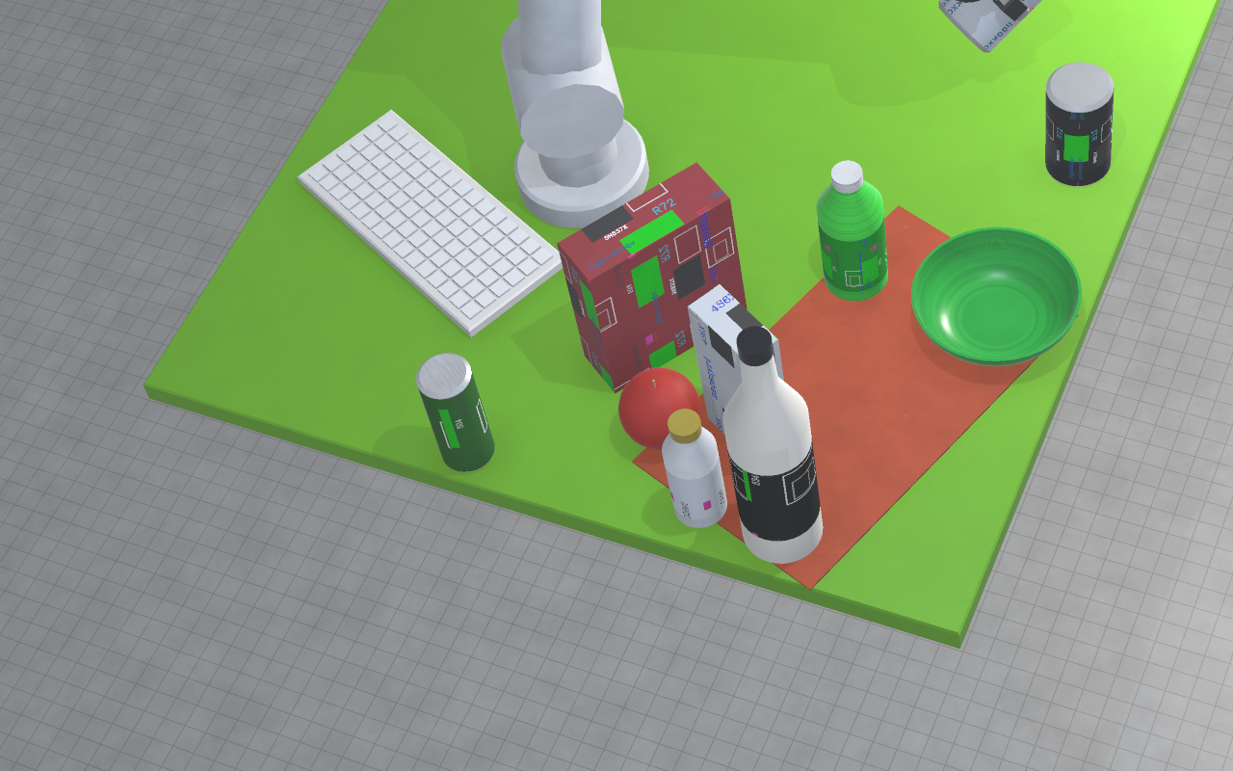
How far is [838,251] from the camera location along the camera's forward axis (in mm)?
2400

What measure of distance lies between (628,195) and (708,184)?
22.8 cm

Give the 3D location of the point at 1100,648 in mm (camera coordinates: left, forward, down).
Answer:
(-638, 3241, 346)

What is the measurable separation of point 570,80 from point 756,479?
18.69 inches

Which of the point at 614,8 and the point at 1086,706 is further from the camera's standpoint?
the point at 1086,706

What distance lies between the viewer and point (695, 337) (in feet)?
7.502

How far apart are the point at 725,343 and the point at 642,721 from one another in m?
1.154

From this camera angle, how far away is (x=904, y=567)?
227.7 centimetres

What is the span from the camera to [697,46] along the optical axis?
8.833 feet

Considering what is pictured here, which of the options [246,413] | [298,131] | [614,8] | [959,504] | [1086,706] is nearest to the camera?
[959,504]

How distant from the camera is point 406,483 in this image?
139.55 inches

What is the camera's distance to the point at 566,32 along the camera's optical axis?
2.370 meters

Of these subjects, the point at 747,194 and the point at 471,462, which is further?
the point at 747,194

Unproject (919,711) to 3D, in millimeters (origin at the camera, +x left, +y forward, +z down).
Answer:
(-397, 3223, 428)

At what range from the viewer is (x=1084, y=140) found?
2.445 metres

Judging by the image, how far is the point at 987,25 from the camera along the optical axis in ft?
8.134

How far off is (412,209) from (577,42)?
0.307 meters
